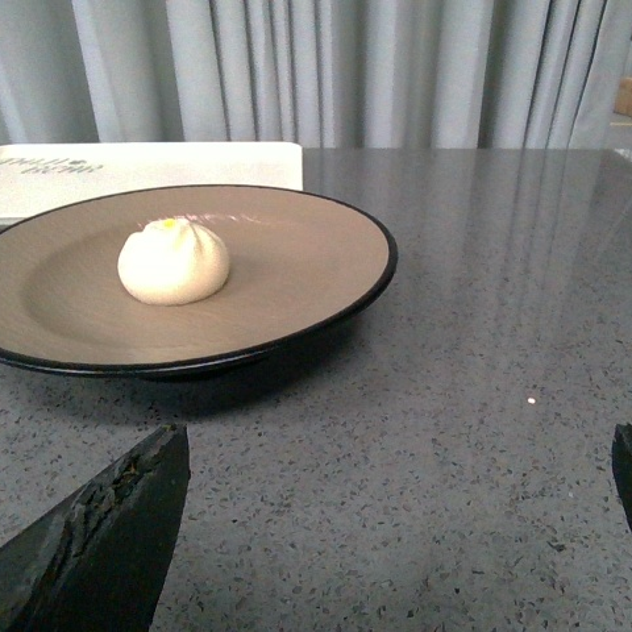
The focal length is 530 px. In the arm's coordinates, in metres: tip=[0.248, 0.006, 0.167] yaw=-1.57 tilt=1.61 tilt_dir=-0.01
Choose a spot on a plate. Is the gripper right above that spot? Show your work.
Plate: pixel (34, 299)
Spot straight below the gripper: below the picture
Gap right in the picture ≈ -0.163 m
Gap up in the picture ≈ 0.155 m
Picture right, in the arm's axes = (cos(yaw), sin(yaw)) = (cos(-1.57), sin(-1.57)) = (0.001, -1.000)
Picture up, in the arm's axes = (-sin(yaw), cos(yaw)) = (1.000, 0.001)
Move = gap right × picture right + gap up × picture up = -0.163 × (0.001, -1.000) + 0.155 × (1.000, 0.001) = (0.155, 0.163) m
New position = tip + move = (0.248, 0.006) + (0.155, 0.163) = (0.403, 0.169) m
Distance to move = √(0.155² + 0.163²) = 0.225 m
Lined up (within 0.02 m)? 0.225 ≥ 0.02, so no
